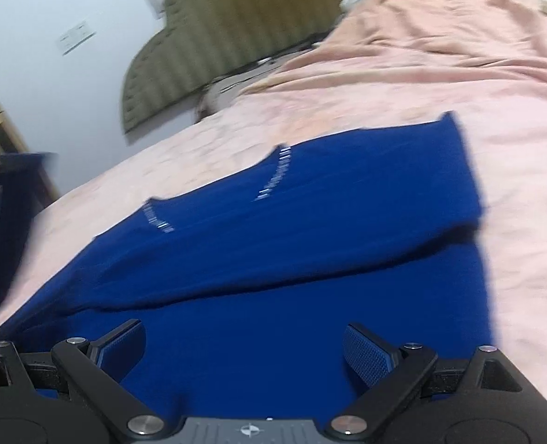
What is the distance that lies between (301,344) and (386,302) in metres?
0.053

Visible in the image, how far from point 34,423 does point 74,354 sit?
33 mm

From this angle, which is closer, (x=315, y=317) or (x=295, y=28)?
(x=315, y=317)

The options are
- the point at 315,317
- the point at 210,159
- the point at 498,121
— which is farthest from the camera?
the point at 210,159

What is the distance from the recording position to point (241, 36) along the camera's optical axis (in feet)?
4.463

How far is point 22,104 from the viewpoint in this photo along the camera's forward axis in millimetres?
1218

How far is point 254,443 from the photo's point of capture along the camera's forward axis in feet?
0.165

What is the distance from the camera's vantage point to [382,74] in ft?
1.488

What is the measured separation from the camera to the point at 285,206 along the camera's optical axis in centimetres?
30.7

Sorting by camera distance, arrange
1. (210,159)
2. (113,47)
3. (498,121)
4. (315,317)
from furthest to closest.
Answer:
(113,47), (210,159), (498,121), (315,317)

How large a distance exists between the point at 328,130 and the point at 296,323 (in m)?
0.269

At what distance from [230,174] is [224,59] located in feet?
3.859

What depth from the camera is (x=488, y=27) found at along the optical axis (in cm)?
43.4

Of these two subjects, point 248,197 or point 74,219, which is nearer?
point 248,197

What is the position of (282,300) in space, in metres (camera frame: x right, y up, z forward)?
(0.006, -0.051, 0.219)

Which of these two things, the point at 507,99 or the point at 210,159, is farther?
the point at 210,159

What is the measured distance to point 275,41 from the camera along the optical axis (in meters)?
1.411

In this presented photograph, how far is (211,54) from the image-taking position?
4.476 ft

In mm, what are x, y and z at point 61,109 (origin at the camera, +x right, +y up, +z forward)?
(-949, 531, 1295)

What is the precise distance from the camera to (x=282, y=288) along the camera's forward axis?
0.747 ft

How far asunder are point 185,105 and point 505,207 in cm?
147.1

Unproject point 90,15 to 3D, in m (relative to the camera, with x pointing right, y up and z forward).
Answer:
(-0.779, 0.931, 1.165)

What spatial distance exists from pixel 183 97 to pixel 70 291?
49.57 inches
